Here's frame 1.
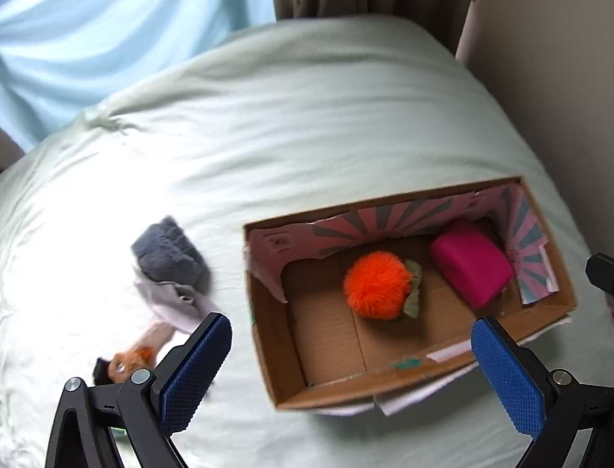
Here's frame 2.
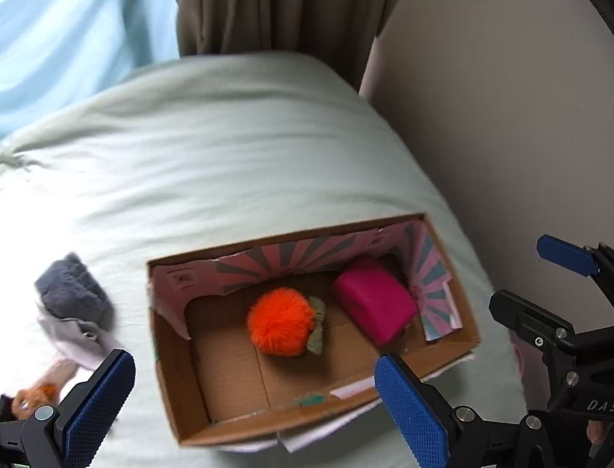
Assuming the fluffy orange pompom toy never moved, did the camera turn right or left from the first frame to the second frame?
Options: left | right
right
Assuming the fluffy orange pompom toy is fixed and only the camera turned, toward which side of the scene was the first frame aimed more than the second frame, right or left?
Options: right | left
left
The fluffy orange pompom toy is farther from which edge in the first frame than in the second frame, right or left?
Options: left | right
left
